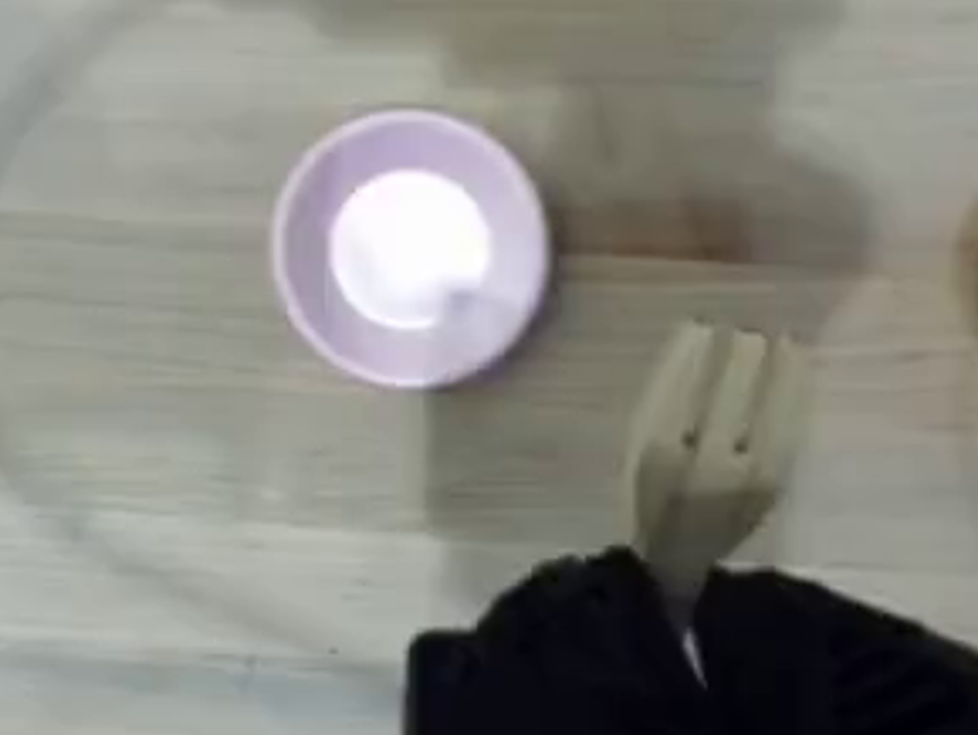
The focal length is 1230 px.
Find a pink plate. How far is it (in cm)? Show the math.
Location: (407, 208)
Edge pixels: (411, 113), (411, 387)
Span in pixels = 387 - 113 = 274 px
Actual span ≈ 7.8 cm
Depth = focal length · actual span / span in pixels = 1230 · 7.8 / 274 = 35.0 cm
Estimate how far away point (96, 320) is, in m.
0.375
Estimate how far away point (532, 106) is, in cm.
35.1
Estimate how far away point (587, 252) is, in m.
0.362
